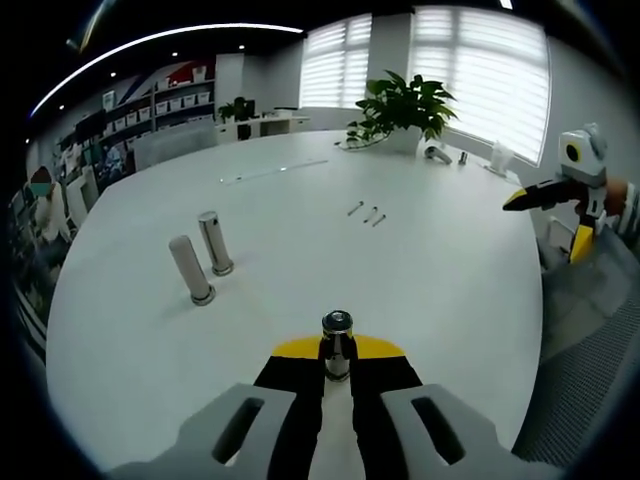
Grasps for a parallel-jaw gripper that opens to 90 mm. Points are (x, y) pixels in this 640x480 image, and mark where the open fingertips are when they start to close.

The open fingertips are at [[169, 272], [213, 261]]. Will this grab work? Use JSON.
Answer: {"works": true}

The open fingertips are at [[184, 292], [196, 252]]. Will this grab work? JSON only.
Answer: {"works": true}

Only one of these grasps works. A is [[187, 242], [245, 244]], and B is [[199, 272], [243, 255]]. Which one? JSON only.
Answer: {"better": "A", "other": "misses"}

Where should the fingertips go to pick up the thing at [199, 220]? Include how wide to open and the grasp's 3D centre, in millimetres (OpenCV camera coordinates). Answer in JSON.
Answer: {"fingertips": [[195, 250], [234, 237]], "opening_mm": 42, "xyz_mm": [-114, -1, 182]}

